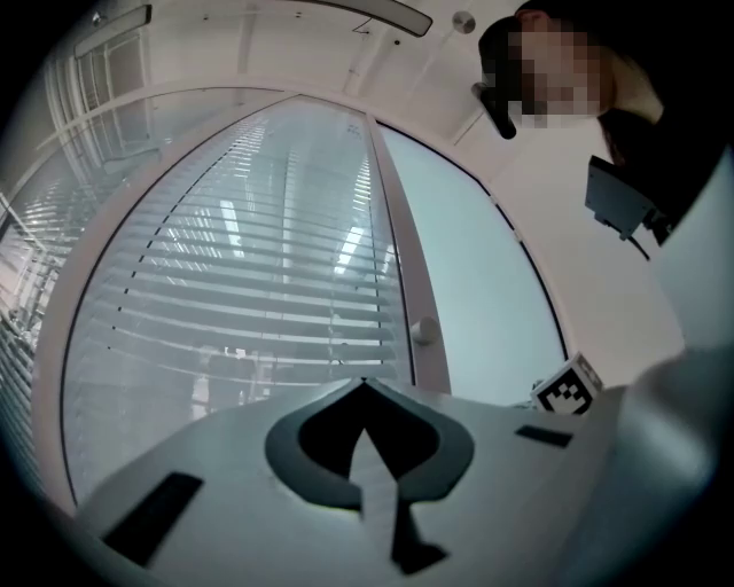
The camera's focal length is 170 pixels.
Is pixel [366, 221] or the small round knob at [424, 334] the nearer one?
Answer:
the small round knob at [424, 334]
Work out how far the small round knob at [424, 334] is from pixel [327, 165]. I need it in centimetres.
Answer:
roughly 36 centimetres
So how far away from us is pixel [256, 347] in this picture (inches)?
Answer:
roughly 6 inches
